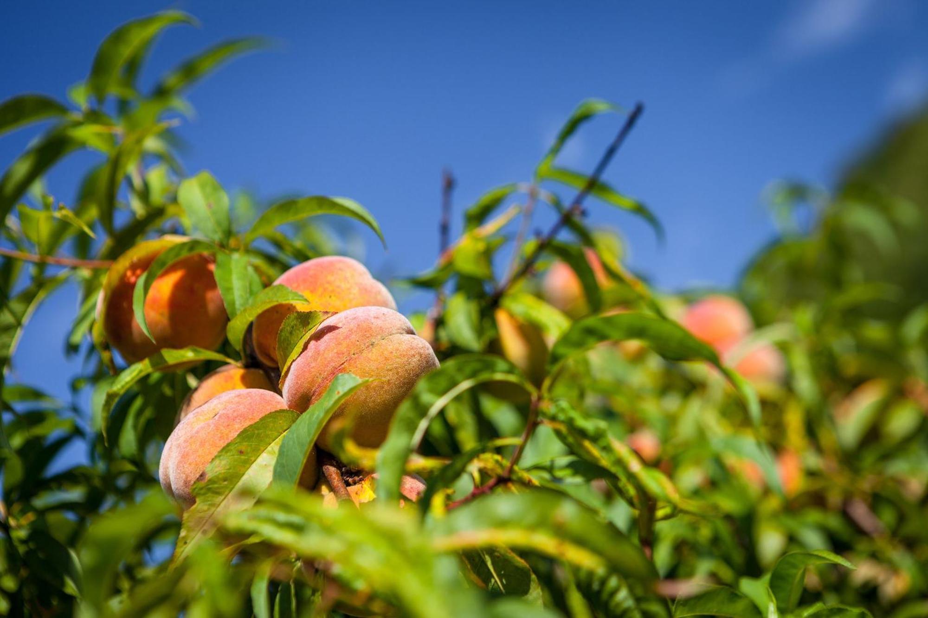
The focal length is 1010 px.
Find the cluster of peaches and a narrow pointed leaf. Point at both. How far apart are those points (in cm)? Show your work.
Cluster of peaches: pixel (250, 390), depth ≈ 50.4 cm
Narrow pointed leaf: pixel (235, 477), depth ≈ 43.8 cm
Difference in the image plane ≈ 3.3 cm
Depth difference = 50.4 - 43.8 = 6.6 cm
Total distance = √(difference in the image plane² + depth difference²) = √(3.3² + 6.6²) = 7.4 cm
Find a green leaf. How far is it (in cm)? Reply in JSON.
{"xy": [543, 531], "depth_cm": 34.1}
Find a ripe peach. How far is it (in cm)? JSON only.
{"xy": [363, 359], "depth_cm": 47.9}
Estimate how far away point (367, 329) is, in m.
0.49
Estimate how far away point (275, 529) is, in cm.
36.0
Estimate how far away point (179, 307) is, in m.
0.56
